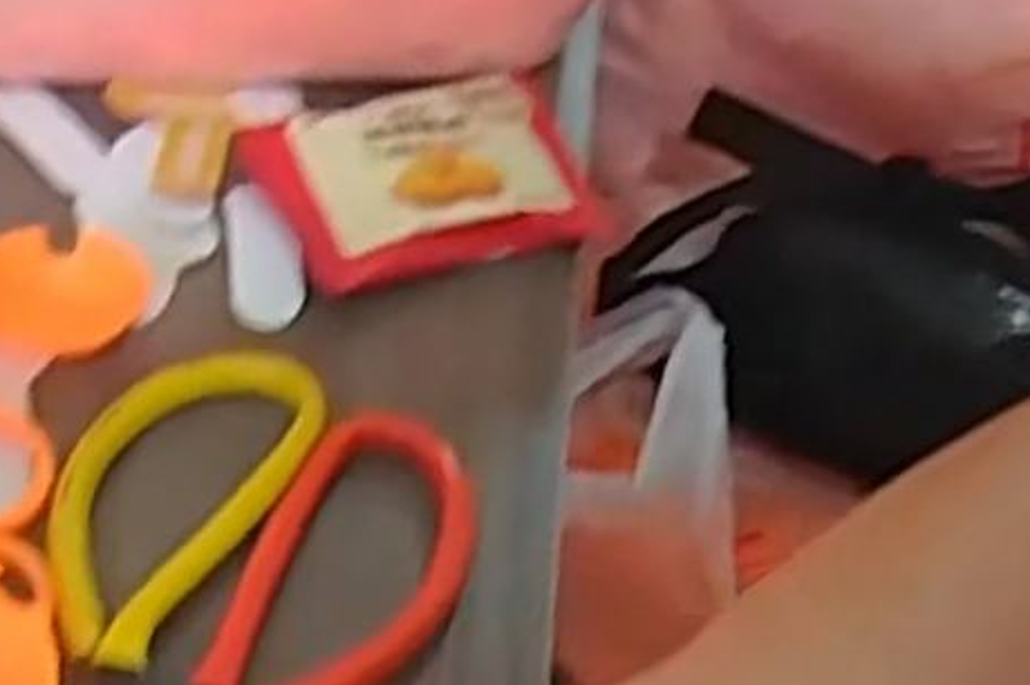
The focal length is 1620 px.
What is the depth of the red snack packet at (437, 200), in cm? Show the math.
Opposite edges: (278, 214), (568, 148)
Actual size ≈ 7.9 cm
Size in pixels = √((568 - 278)² + (214 - 148)²) = 297 px
Distance from the camera = focal length · actual size / size in pixels = 1620 · 7.9 / 297 = 43.1 cm
